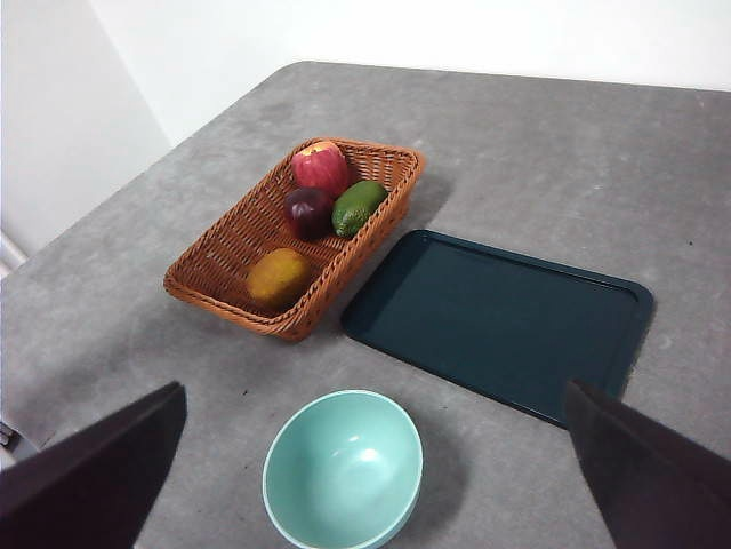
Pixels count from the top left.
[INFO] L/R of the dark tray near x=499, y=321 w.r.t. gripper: right
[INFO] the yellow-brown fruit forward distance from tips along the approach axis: 39.8 cm
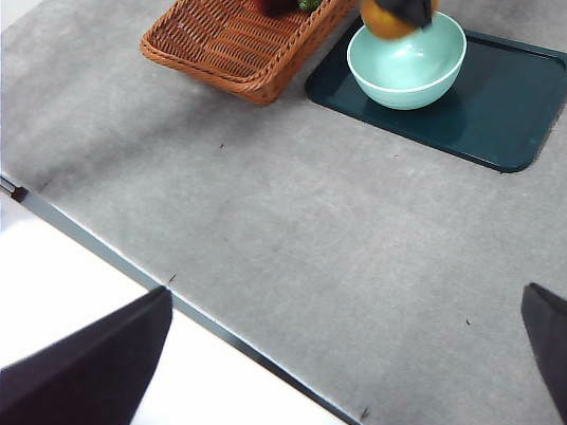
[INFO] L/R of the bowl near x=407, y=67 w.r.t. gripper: right
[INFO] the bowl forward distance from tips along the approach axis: 44.3 cm
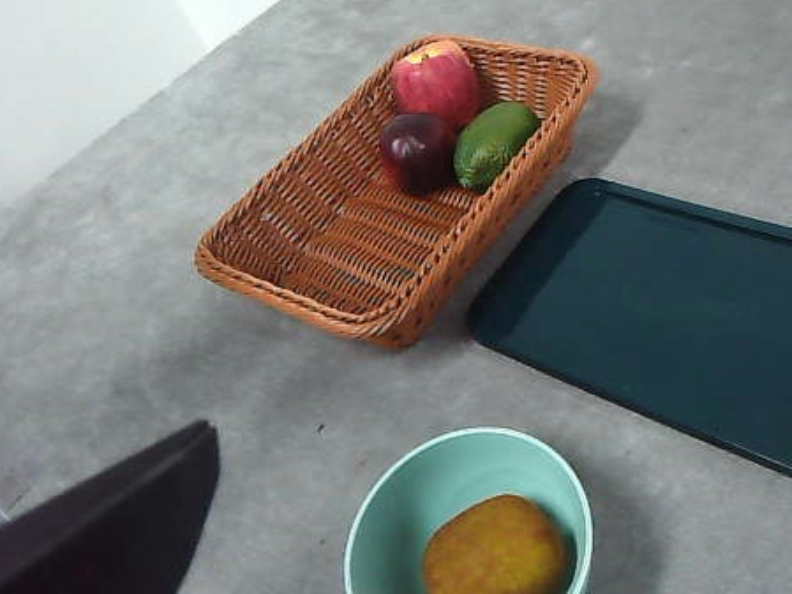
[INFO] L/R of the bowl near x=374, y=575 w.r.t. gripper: left
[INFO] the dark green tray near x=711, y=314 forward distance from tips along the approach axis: 34.2 cm
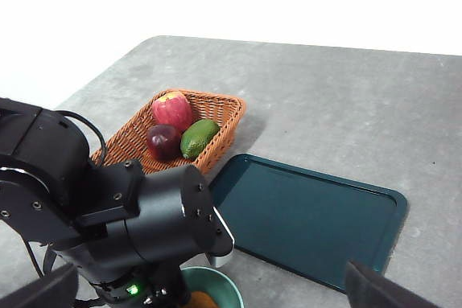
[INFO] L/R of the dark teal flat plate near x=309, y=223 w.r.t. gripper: right
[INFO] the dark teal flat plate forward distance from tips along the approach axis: 32.8 cm
